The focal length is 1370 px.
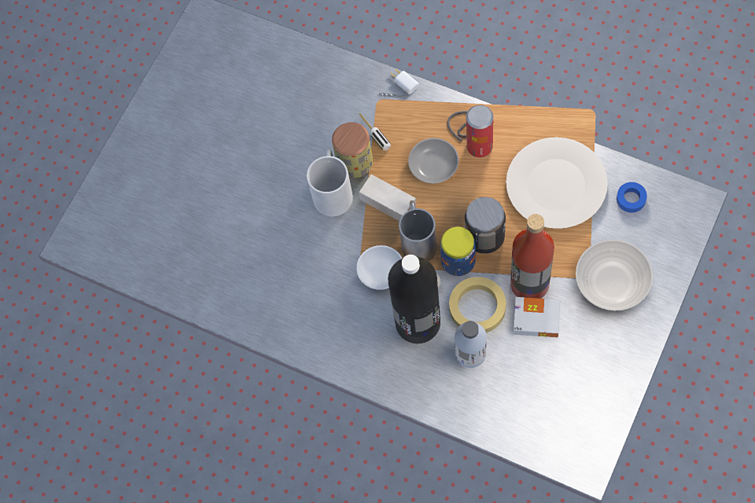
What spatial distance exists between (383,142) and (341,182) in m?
0.118

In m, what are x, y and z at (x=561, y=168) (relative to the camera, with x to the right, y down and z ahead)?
(0.369, -0.167, 2.752)

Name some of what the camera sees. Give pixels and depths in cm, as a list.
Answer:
- bowl [377,266]: 269.9 cm
- plate [557,181]: 274.2 cm

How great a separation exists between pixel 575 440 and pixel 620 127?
1.410m

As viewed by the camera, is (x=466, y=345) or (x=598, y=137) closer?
(x=466, y=345)

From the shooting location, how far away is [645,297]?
2642 mm

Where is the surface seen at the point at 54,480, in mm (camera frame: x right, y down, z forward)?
(-818, 581, 3472)

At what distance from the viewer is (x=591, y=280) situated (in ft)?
8.714

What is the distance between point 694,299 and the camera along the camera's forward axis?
3537 mm

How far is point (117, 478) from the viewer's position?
3.463 metres

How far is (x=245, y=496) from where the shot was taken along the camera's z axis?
3.423 meters

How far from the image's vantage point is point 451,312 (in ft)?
8.634

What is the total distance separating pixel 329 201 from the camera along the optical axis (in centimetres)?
268.5

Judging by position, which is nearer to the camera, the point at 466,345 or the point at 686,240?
the point at 466,345

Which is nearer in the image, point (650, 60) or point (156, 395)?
point (156, 395)

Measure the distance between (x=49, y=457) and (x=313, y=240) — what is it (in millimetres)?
1175

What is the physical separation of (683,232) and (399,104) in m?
0.633

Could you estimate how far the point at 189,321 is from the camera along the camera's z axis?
2.688 m
